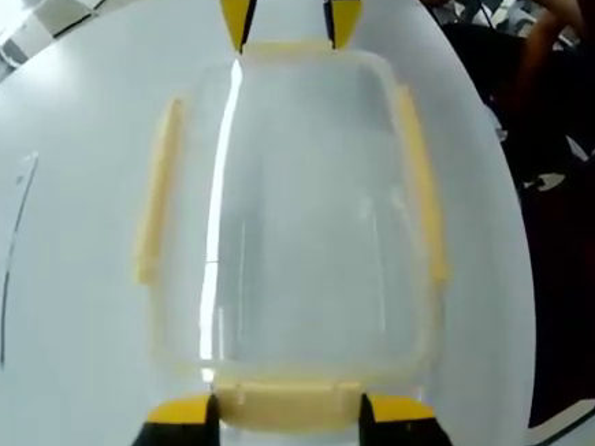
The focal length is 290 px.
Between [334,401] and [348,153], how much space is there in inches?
7.43

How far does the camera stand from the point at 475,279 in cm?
19.3

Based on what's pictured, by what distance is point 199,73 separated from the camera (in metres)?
0.288

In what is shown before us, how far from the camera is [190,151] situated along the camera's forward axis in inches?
9.67

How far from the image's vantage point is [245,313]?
19.2 cm

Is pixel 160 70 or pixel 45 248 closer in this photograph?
pixel 45 248

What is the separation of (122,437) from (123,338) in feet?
0.294

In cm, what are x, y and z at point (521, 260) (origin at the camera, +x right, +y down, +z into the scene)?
(19.8, 2.4, 19.6)

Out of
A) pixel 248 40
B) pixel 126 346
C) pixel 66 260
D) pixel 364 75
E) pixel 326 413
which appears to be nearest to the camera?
pixel 326 413

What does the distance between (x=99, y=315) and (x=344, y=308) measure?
0.667 feet

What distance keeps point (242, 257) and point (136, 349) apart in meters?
0.114

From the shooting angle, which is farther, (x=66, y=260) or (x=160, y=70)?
(x=160, y=70)

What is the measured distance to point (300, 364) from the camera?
17.8cm

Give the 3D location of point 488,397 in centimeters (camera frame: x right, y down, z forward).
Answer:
(15.4, 12.8, 15.8)

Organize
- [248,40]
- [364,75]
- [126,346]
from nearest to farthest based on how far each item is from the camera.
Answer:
[126,346], [364,75], [248,40]

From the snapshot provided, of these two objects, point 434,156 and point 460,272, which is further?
point 434,156

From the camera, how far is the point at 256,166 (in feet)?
0.770

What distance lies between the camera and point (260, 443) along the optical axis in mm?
157

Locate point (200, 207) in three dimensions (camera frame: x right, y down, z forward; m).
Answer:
(-0.078, -0.014, 0.224)

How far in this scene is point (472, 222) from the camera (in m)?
0.209

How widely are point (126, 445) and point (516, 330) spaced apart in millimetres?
342

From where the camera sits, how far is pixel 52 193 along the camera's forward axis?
24.8 centimetres

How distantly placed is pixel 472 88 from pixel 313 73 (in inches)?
7.38
